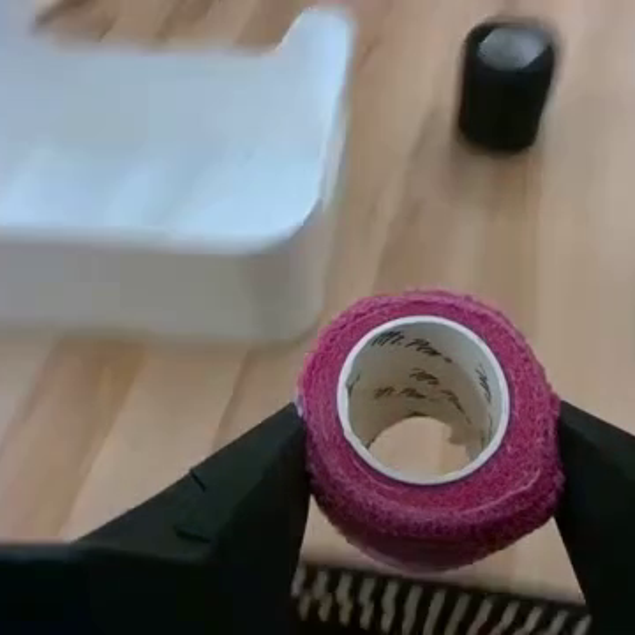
1. Cropping slivers off the image's lower edge, which object is lost sooner, the black tape roll seen at 508,60 or the small pink fabric tape roll seen at 422,353?
the small pink fabric tape roll
2. Were the photo reflected across its vertical midline, where would the small pink fabric tape roll seen at 422,353 end up, right or left?
left
3. To make 'the black tape roll seen at 508,60 is ___ the camera than the small pink fabric tape roll seen at 422,353' false, which would you put in the blank, closer to or farther from?
closer to
4. Swinging the camera to the left, is the black tape roll seen at 508,60 lost from view later or earlier than the middle of the current shot?
earlier
5. Which side, right or left, should the arm veer to avoid clipping the small pink fabric tape roll seen at 422,353?
left
